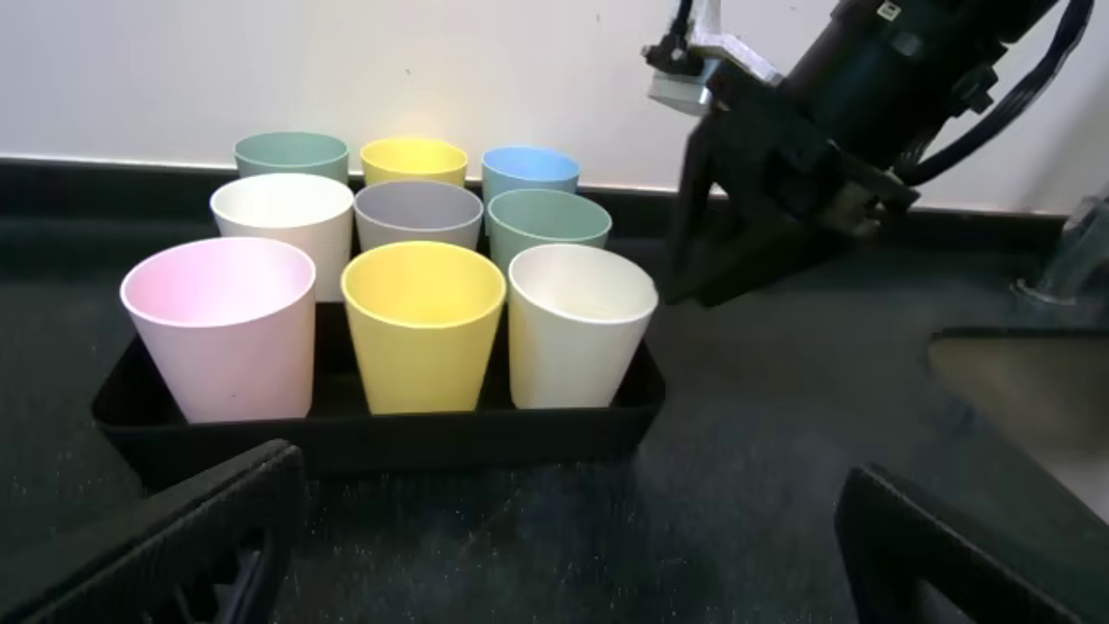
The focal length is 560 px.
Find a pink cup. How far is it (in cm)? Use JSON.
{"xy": [217, 297], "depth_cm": 26.7}
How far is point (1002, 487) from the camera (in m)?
0.316
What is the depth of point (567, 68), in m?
0.438
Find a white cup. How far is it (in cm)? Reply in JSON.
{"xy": [583, 295], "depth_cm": 30.6}
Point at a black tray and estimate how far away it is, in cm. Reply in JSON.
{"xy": [352, 442], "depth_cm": 25.7}
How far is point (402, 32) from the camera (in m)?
0.406
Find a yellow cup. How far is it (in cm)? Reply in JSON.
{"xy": [421, 285], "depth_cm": 28.7}
